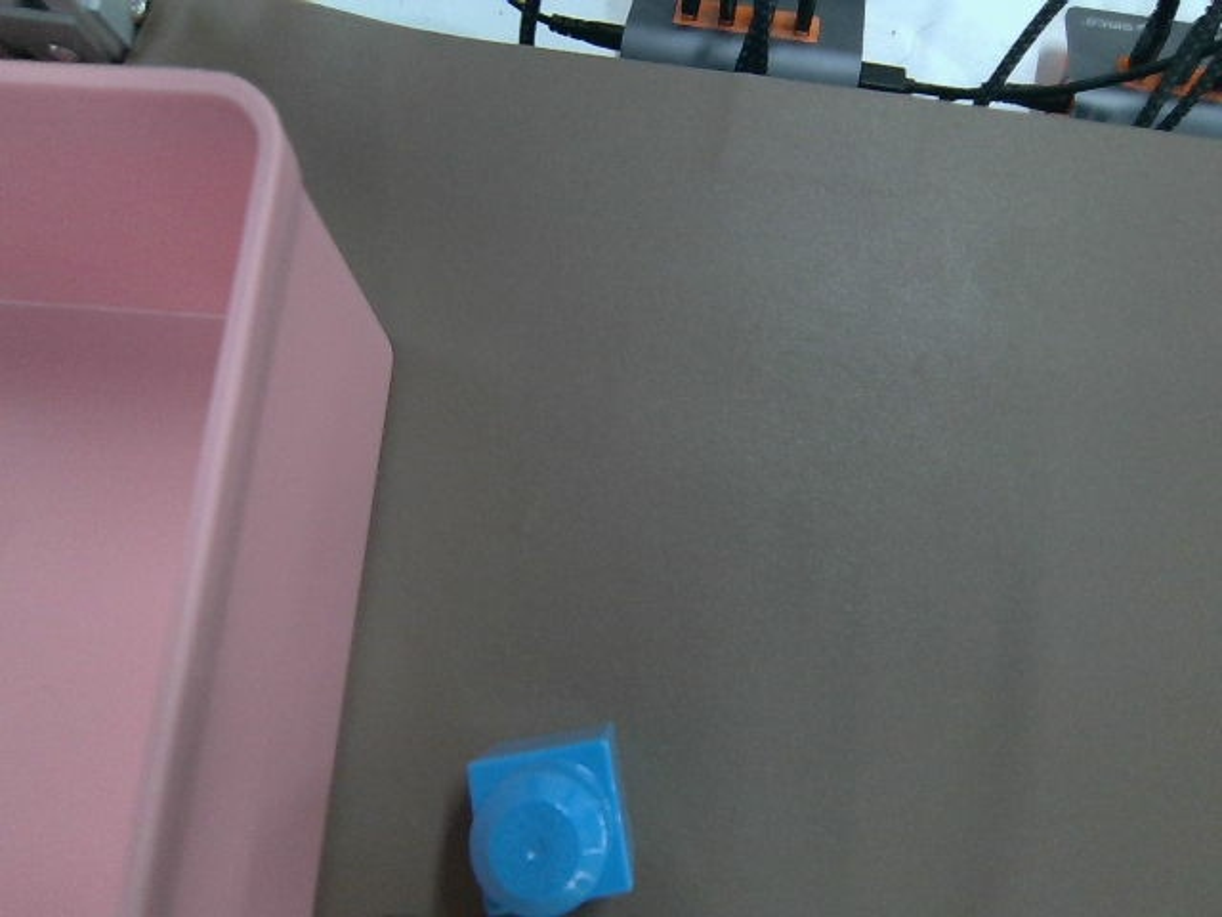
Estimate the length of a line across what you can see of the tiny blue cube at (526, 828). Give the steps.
Real size ≈ 3.3 cm
Edge pixels: (471, 837), (624, 814)
Apparent size = sqrt((624 - 471)^2 + (837 - 814)^2) = 155 px
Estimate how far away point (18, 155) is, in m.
0.174
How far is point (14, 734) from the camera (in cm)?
22.9
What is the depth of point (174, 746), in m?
0.135
